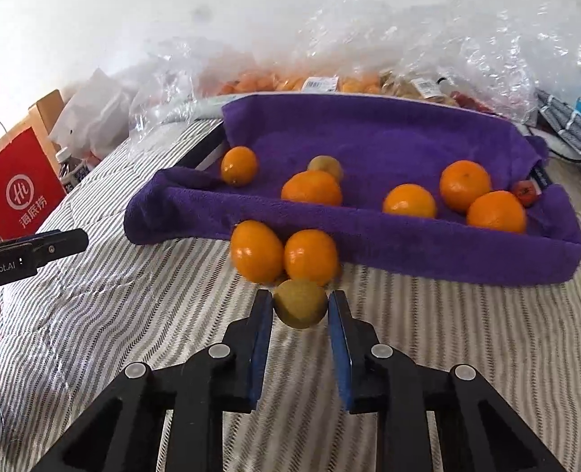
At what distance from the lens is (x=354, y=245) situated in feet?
0.525

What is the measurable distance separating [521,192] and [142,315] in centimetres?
30.2

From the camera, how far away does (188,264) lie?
19.0 centimetres

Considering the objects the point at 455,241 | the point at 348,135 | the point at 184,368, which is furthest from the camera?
the point at 348,135

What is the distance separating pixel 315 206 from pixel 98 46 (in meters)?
0.755

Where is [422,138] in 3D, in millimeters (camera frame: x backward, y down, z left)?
(-255, -101, -138)

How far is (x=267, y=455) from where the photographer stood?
0.099 meters

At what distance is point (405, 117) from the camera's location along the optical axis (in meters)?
0.277

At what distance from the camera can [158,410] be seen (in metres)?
0.063

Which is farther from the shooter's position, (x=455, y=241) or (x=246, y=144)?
(x=246, y=144)

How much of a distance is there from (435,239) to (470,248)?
23mm

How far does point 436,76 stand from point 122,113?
584 mm

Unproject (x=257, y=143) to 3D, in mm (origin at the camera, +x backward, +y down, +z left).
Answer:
(-290, -100, 37)

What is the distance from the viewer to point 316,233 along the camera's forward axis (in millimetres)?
157

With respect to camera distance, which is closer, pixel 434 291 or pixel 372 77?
pixel 434 291

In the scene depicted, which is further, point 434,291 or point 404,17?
point 404,17

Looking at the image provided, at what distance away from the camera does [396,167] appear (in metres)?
0.232

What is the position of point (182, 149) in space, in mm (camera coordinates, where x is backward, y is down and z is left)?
(-324, -109, 139)

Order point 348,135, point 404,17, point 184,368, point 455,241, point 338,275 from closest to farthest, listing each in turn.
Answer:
1. point 184,368
2. point 455,241
3. point 338,275
4. point 348,135
5. point 404,17

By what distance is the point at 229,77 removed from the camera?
36.6 cm

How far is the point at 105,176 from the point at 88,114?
0.243 meters

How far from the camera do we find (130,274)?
189 millimetres

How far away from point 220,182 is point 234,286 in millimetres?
108
